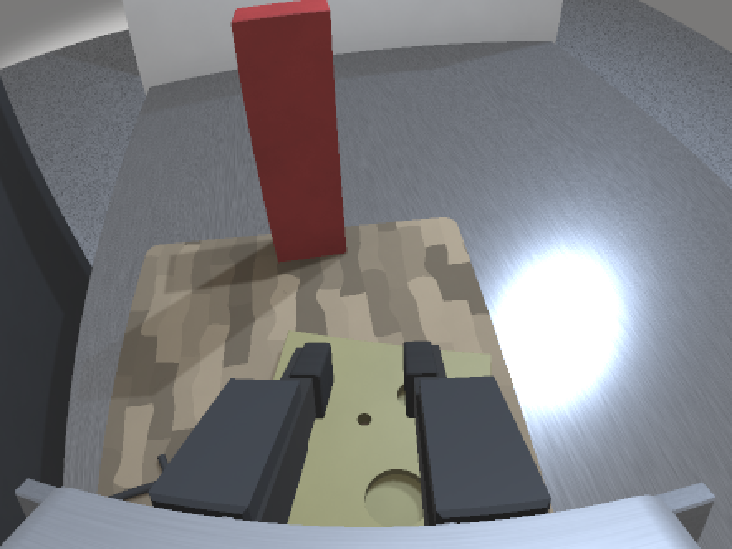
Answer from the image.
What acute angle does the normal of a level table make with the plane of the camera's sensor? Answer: 49 deg
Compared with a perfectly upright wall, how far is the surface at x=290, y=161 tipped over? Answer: 0 deg
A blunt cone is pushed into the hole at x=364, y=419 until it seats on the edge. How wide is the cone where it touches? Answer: 0.9 cm
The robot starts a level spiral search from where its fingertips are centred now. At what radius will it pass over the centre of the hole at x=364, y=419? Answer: 4.2 cm
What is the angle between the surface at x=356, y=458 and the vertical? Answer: 90 deg
